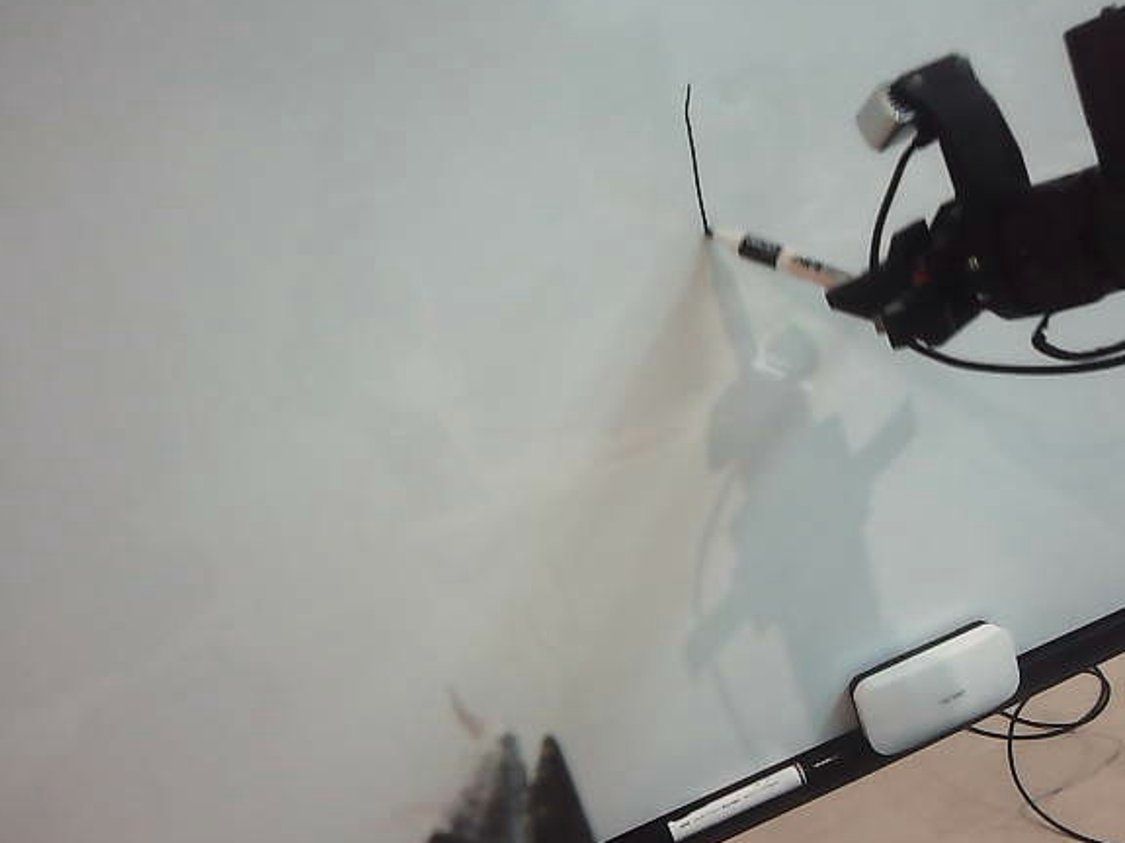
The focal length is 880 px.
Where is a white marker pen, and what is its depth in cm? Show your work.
Pixel: (782, 781)
Edges: (671, 831), (801, 773)
Size in pixels = sqrt((801 - 671)^2 + (831 - 773)^2) = 142 px
Physical size ≈ 10.5 cm
Distance = focal length * physical size / size in pixels = 880 * 10.5 / 142 = 65.1 cm
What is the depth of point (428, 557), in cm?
56.5
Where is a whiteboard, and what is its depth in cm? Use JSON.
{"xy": [395, 441], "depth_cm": 54.4}
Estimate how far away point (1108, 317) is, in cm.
65.2
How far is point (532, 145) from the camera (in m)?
0.525
